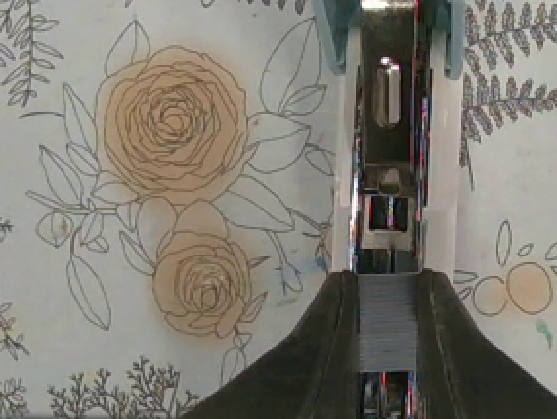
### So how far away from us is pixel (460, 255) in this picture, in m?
0.186

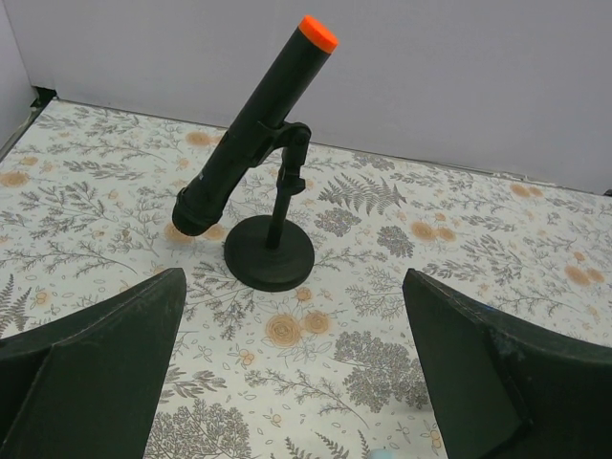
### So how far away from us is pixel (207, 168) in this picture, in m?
0.355

